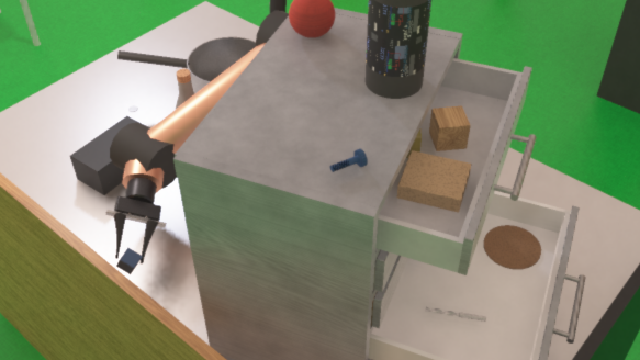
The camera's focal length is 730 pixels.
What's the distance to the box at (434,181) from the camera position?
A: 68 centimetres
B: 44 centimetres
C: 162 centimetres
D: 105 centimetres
D
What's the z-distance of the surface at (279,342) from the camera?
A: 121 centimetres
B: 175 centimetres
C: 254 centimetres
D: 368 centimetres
A
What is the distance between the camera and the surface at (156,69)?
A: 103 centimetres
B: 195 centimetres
B
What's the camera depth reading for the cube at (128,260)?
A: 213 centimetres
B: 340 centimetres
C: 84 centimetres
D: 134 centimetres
D
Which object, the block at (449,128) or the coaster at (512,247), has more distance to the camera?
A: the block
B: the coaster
B
